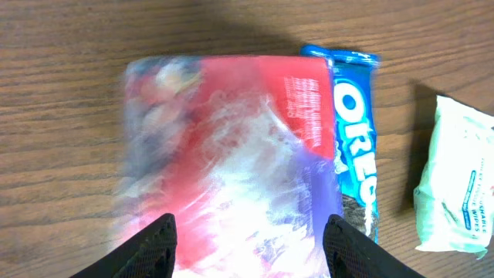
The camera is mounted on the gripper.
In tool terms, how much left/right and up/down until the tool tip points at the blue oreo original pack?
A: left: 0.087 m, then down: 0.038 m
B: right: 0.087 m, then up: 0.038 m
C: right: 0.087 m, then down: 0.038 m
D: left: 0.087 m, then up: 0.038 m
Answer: B
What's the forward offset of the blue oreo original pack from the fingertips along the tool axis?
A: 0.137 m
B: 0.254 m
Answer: A
